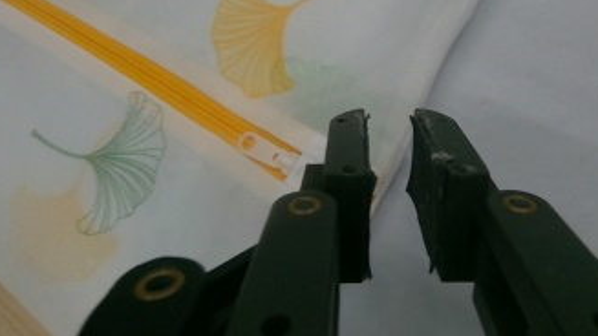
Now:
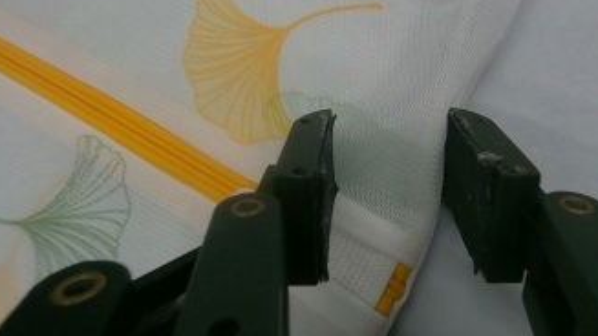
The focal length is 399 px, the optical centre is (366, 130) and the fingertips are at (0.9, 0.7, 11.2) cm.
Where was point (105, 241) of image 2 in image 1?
[146, 172]
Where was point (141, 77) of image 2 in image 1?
[178, 47]
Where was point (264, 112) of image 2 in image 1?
[270, 73]
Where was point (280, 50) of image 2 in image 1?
[285, 24]
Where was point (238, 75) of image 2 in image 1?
[252, 44]
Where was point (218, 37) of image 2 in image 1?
[238, 14]
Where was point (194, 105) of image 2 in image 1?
[218, 68]
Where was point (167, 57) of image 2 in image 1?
[198, 31]
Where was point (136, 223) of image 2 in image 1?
[169, 158]
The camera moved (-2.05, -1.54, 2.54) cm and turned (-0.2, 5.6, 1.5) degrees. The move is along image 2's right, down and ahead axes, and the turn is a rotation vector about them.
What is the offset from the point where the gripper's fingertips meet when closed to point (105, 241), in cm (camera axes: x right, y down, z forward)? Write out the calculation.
Match in image 1: (146, 172)
Lens distortion: small
With the camera's turn undone = (146, 172) rotated by (0.2, -5.6, -1.5) degrees = (93, 180)
Disparity in y = 180 - 241 = -61 px
Pixels from centre = 180 - 130 = 50 px
Depth = (focal length × move down - pixels from centre × move ahead) / disparity = (399 × (-1.54) - 50 × 2.54) / (-61) = (-614.46 - 127) / (-61) = -741.46 / (-61) = 12.2 cm
Right of the camera = (x - centre x) × depth / focal length = (105 - 366) × 12.2 / 399 = -8.0 cm
Down from the camera = (y - centre y) × depth / focal length = (241 - 130) × 12.2 / 399 = 3.4 cm
Offset = (right, down, depth) - fingertips = (-8.0, 3.4, 12.2) - (0.9, 0.7, 11.2) = (-8.9, 2.7, 1.0) cm
Between the fingers? no
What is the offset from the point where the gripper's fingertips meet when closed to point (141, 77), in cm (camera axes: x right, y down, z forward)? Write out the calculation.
Match in image 1: (178, 47)
Lens distortion: small
With the camera's turn undone = (178, 47) rotated by (0.2, -5.6, -1.5) degrees = (125, 47)
Disparity in y = 47 - 77 = -30 px
Pixels from centre = 47 - 130 = -83 px
Depth = (focal length × move down - pixels from centre × move ahead) / disparity = (399 × (-1.54) - (-83) × 2.54) / (-30) = (-614.46 - (-210.82)) / (-30) = -403.64 / (-30) = 13.5 cm
Right of the camera = (x - centre x) × depth / focal length = (141 - 366) × 13.5 / 399 = -7.6 cm
Down from the camera = (y - centre y) × depth / focal length = (77 - 130) × 13.5 / 399 = -1.8 cm
Offset = (right, down, depth) - fingertips = (-7.6, -1.8, 13.5) - (0.9, 0.7, 11.2) = (-8.5, -2.5, 2.3) cm
Between the fingers? no
